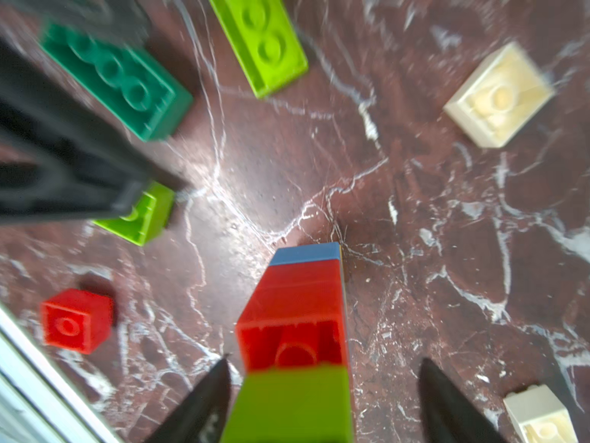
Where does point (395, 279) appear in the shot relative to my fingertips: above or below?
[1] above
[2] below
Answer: [1]
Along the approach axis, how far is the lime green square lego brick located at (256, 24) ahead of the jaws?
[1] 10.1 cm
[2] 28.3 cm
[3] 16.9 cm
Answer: [1]
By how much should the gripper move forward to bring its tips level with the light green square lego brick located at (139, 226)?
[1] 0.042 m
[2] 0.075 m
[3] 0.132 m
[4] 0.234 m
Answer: [2]
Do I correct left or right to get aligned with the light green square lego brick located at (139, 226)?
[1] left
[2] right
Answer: [1]
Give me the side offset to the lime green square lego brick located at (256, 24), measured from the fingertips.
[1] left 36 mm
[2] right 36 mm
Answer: [1]
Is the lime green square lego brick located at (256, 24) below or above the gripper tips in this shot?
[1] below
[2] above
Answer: [2]
